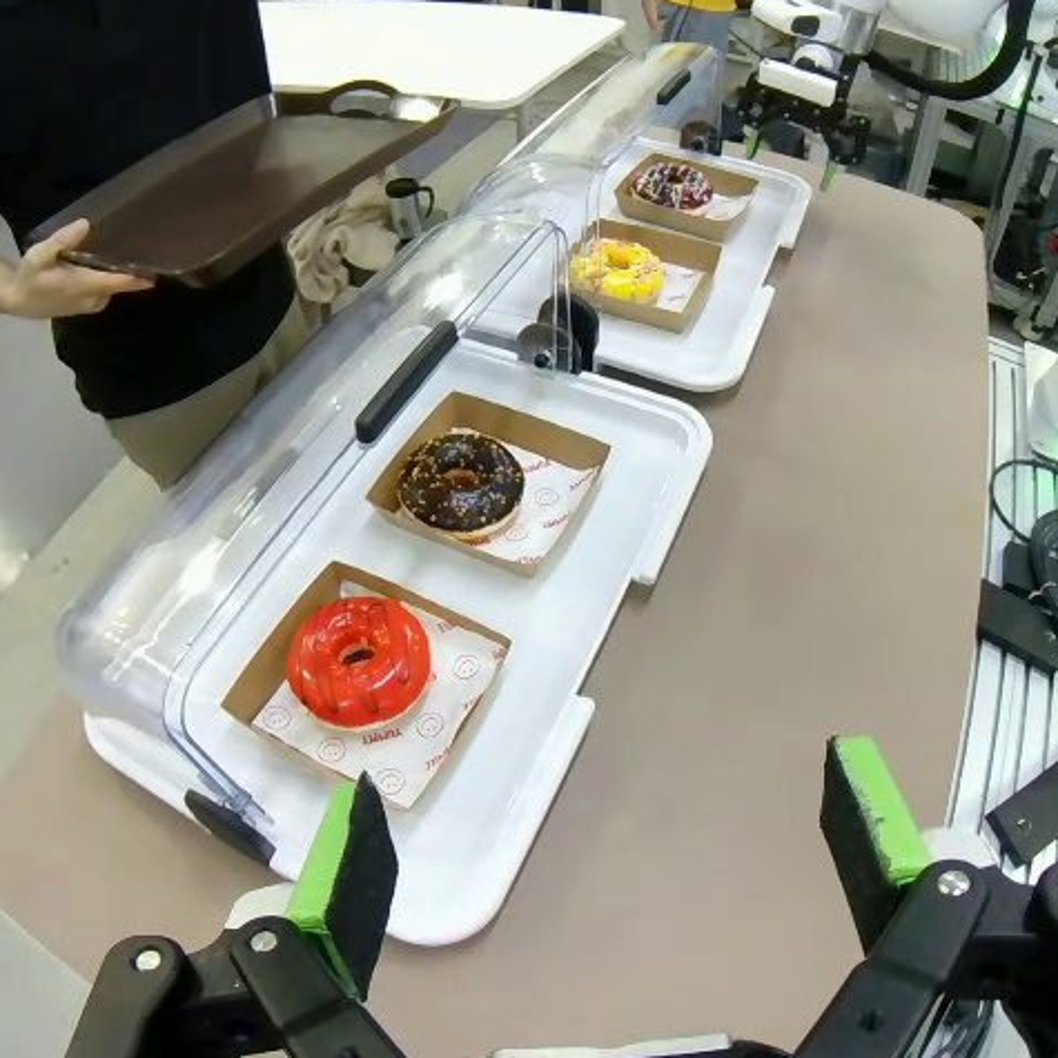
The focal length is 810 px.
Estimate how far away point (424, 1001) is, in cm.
39.6
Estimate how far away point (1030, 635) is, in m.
0.690
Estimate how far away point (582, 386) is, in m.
0.663
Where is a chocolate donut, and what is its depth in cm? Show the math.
Location: (459, 484)
Edges: (409, 460), (517, 506)
Size in pixels = √((517 − 409)² + (506 − 460)²) = 117 px
True size ≈ 9.0 cm
Depth = focal length × true size ÷ size in pixels = 810 × 9.0 ÷ 117 = 62.3 cm
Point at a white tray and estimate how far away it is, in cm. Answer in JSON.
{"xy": [466, 838], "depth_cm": 45.2}
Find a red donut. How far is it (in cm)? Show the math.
Location: (357, 667)
Edges: (288, 663), (428, 663)
Size in pixels = 428 − 288 = 140 px
True size ≈ 8.9 cm
Depth = focal length × true size ÷ size in pixels = 810 × 8.9 ÷ 140 = 51.5 cm
